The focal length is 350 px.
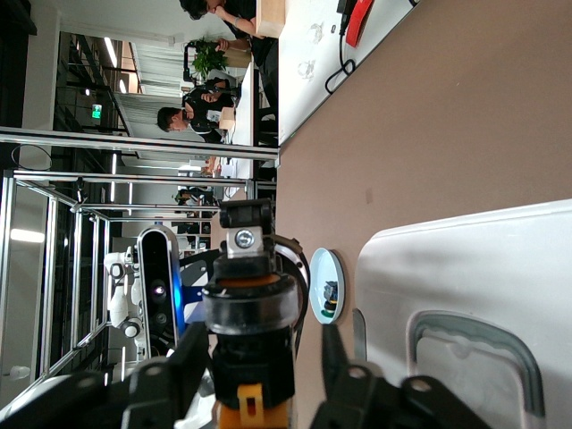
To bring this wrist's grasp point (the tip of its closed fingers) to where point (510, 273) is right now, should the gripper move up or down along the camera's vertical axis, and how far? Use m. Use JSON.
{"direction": "up", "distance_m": 0.024}

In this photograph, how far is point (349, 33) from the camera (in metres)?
0.765

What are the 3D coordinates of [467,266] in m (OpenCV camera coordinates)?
(0.127, 0.036, 0.243)

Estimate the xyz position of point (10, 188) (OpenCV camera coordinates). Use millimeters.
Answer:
(-1383, -138, 1704)

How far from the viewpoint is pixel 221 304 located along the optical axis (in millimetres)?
118

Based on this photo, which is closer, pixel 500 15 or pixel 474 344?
pixel 474 344

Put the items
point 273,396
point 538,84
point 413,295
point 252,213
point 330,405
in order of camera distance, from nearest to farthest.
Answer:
point 330,405, point 273,396, point 252,213, point 413,295, point 538,84

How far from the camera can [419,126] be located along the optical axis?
1.779 ft

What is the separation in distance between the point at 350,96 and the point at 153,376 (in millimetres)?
762

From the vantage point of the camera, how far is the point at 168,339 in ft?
0.862

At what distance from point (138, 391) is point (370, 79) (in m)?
0.708

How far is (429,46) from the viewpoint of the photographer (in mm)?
525

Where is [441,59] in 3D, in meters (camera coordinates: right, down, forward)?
(0.223, -0.227, 0.498)

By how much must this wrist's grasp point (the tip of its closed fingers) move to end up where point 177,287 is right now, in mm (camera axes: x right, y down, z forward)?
(-75, -5, 102)

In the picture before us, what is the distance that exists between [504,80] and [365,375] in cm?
41.9

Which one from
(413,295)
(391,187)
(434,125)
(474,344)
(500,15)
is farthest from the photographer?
(391,187)

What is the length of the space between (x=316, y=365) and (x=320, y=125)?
0.639 m

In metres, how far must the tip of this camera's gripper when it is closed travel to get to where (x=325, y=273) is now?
0.678

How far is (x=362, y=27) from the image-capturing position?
0.730 metres

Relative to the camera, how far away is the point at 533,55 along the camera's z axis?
1.198 feet

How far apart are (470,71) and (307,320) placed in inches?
29.31

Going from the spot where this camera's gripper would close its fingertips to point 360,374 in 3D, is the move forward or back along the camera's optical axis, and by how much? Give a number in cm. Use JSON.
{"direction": "back", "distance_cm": 5.1}

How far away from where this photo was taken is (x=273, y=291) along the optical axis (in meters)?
0.120

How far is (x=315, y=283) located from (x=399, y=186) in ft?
1.272

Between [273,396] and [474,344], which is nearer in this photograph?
[273,396]

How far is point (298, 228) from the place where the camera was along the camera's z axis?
109.8 centimetres

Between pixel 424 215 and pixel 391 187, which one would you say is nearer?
pixel 424 215
